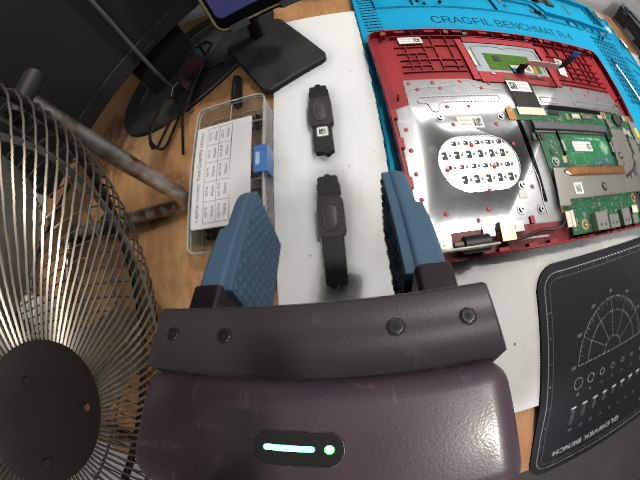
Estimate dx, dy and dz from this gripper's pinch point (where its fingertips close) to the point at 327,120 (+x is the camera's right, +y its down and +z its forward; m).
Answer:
(0.003, -0.077, 0.067)

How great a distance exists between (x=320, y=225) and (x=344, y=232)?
0.055 feet

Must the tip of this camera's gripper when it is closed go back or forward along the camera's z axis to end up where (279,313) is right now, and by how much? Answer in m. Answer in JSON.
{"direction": "back", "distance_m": 0.062}

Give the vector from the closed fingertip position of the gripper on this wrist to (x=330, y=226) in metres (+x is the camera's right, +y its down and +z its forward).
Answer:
(0.004, 0.004, 0.052)

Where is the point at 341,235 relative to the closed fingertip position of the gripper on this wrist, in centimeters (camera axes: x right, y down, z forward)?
(1.2, 1.0, 5.1)

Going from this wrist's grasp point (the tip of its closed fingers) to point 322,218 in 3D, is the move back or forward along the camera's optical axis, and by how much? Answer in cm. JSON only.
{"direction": "forward", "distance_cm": 5.5}

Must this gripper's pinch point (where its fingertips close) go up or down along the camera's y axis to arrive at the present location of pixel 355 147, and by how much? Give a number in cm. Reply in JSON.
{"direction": "up", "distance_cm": 5.6}

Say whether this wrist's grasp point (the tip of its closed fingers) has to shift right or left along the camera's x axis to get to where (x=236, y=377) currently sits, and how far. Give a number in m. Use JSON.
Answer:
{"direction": "left", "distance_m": 0.023}

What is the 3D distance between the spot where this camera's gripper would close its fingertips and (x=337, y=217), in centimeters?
5.3

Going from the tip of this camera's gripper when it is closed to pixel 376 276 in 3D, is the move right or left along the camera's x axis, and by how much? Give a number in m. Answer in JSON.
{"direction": "right", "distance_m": 0.035}

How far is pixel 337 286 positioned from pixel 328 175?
3.00 inches

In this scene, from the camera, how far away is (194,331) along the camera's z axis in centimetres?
6.9

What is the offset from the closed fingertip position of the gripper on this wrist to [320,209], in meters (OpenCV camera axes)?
(-0.002, -0.008, 0.056)

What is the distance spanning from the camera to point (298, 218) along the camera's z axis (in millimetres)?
196

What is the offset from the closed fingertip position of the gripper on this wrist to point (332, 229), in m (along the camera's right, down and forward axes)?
(0.006, 0.006, 0.051)

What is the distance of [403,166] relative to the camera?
0.17 m

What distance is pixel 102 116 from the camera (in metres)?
0.28

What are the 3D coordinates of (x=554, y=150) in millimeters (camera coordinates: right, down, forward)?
(186, -71, 157)

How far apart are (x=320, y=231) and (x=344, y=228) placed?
1.6 cm

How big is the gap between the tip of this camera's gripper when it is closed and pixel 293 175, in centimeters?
8.3
